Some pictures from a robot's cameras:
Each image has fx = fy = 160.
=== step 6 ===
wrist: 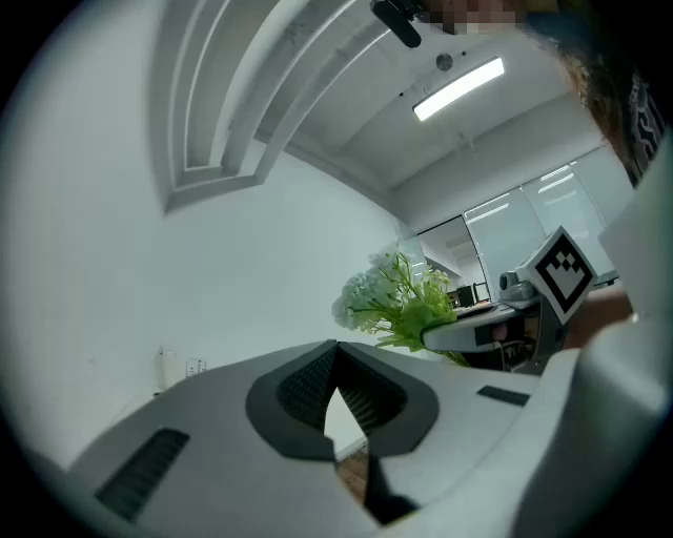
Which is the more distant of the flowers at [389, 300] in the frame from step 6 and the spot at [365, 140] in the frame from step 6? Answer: The spot at [365, 140] in the frame from step 6.
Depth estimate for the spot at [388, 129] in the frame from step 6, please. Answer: 2.0 m.
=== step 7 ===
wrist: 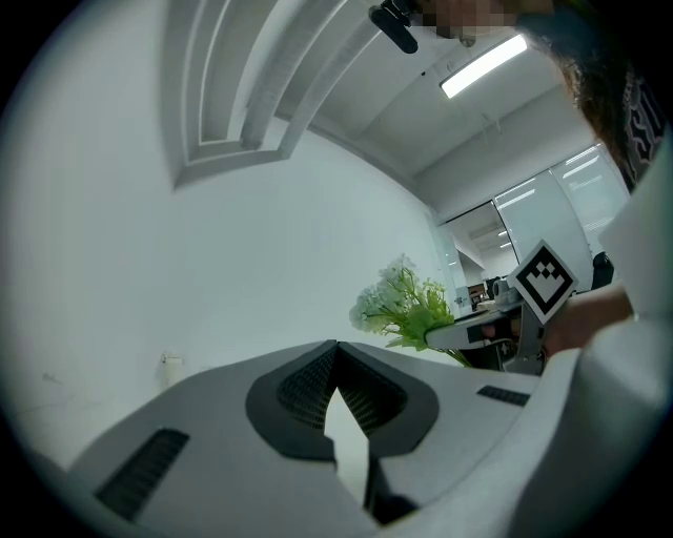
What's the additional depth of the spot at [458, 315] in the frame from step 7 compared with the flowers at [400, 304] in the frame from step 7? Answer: 1.2 m.
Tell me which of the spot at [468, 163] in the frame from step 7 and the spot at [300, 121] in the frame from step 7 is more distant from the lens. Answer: The spot at [468, 163] in the frame from step 7.
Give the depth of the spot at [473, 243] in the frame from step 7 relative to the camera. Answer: 4.7 m.
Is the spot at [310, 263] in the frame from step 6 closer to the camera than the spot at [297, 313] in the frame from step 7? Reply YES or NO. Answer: NO.
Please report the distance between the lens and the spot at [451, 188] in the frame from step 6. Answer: 2.3 m.
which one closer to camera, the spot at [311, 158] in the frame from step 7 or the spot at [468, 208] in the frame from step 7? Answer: The spot at [311, 158] in the frame from step 7.
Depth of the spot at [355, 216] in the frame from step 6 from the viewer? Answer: 1.6 m.
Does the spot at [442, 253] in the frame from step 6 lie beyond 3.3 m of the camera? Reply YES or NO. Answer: YES.
